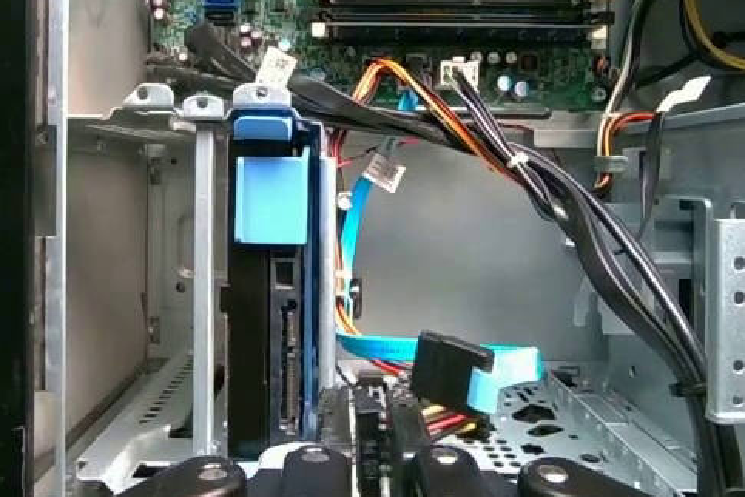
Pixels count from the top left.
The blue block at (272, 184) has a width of 0.02 metres.
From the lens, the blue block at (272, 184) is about 0.18 metres away.
